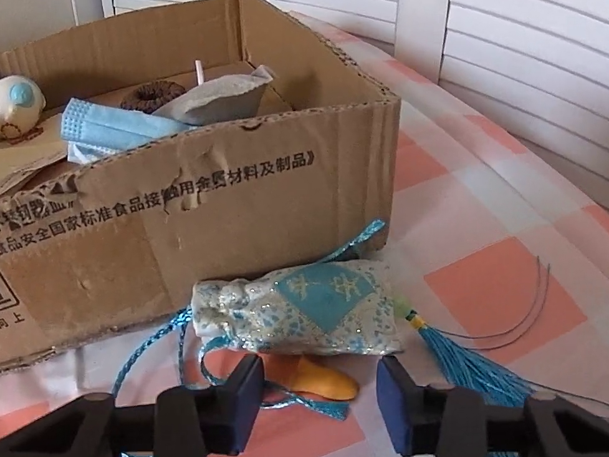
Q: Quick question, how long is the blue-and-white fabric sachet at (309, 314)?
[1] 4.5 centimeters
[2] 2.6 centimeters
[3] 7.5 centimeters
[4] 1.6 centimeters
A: 3
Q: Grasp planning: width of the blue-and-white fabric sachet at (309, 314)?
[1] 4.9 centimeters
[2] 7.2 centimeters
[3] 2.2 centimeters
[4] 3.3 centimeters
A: 4
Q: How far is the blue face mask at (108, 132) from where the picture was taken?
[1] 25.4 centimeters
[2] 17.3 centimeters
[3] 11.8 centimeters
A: 2
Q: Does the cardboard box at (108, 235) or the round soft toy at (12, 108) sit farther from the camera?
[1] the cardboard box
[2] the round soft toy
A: 2
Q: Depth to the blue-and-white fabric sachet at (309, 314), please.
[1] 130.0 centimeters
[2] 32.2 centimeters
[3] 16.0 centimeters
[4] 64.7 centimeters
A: 3
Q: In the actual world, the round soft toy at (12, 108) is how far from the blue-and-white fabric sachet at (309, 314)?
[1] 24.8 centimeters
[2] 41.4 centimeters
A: 1
